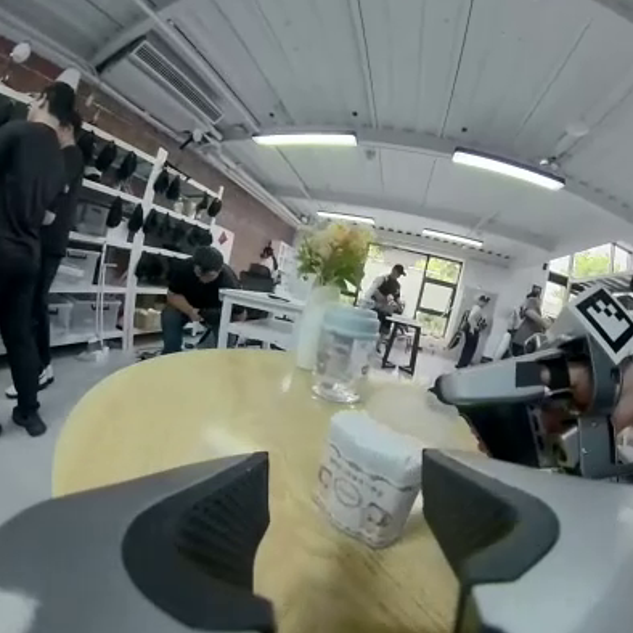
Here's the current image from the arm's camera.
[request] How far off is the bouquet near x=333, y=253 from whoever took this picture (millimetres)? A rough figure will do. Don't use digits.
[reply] four hundred twelve millimetres
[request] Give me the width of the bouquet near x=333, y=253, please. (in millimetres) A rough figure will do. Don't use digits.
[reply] one hundred eighteen millimetres
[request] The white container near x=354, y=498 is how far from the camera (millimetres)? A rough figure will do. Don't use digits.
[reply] one hundred thirty-three millimetres
